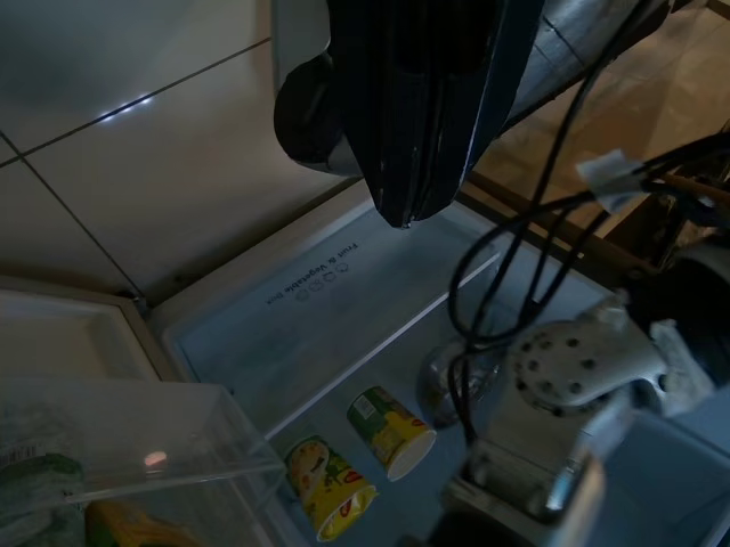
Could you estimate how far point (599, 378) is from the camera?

Maybe 23.5 centimeters.

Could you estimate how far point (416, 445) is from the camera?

Maybe 57.1 centimeters.

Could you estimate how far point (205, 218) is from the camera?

Maybe 63.9 centimeters.

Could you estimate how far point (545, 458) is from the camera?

Maybe 22.7 centimeters.

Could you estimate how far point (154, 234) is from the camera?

Maybe 60.3 centimeters.

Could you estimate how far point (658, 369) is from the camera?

Maybe 23.5 centimeters.

